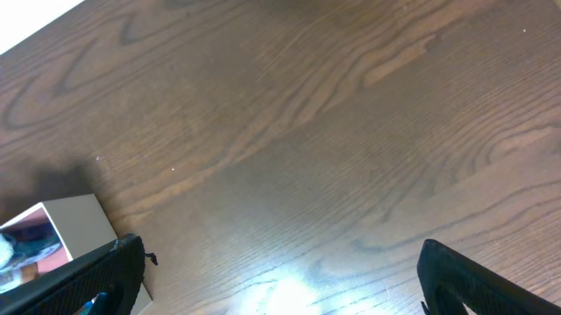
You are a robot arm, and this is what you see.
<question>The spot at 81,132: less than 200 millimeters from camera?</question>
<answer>no</answer>
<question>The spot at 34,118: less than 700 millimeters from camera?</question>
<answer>yes</answer>
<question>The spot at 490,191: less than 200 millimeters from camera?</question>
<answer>no</answer>
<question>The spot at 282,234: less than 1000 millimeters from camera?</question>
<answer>yes</answer>
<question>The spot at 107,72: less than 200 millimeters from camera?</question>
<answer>no</answer>
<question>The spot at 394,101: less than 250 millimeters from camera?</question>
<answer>no</answer>
